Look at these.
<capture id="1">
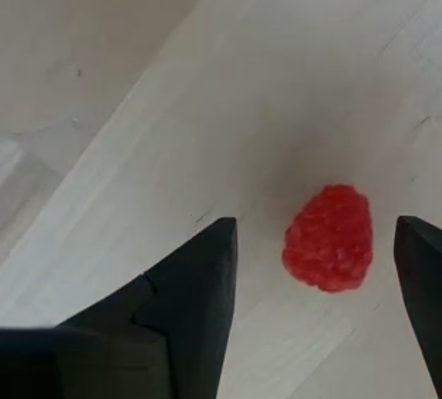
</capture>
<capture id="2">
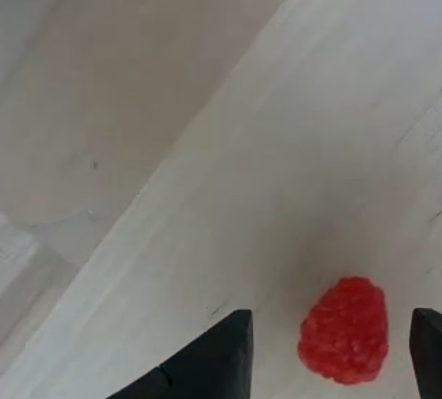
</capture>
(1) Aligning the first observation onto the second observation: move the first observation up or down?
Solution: Down.
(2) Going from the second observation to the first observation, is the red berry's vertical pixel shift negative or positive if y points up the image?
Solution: Positive.
